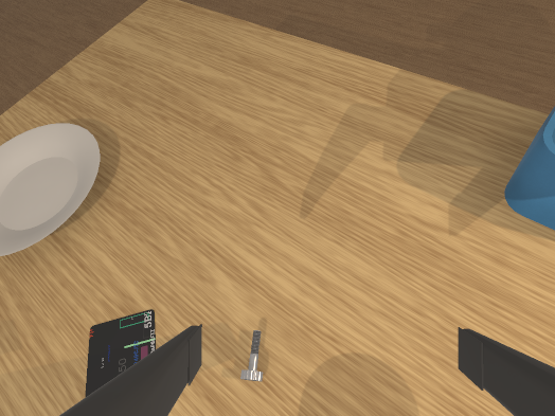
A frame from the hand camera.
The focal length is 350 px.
**Question:** Need to know the nearer one: the surface at <525, 46> or the surface at <286, 390>.
**Answer:** the surface at <286, 390>

**Question:** i need the depth for the bolt at <253, 360>
Answer in millimeters.
**Answer:** around 235 millimetres

**Question:** So how far away from us is the surface at <357, 191> in this picture? Answer in millimeters.
**Answer:** around 295 millimetres

**Question:** Tell me how far into the scene the plate at <24, 190> sits, measured from the camera. Answer in millimeters.
**Answer:** around 367 millimetres

**Question:** From the camera, how far is the surface at <362, 18>? Answer in millimeters.
**Answer:** around 1492 millimetres

**Question:** From the camera, how far is the surface at <225, 173>? Answer in millimeters.
**Answer:** around 332 millimetres

**Question:** Say whether the surface at <101, 337> sits closer to the lens than the surface at <264, 51> does. Return a boolean.
**Answer:** true

**Question:** What's the spatial distance between the bolt at <253, 360> and the plate at <24, 190>? Answer in millimeters.
**Answer:** around 305 millimetres

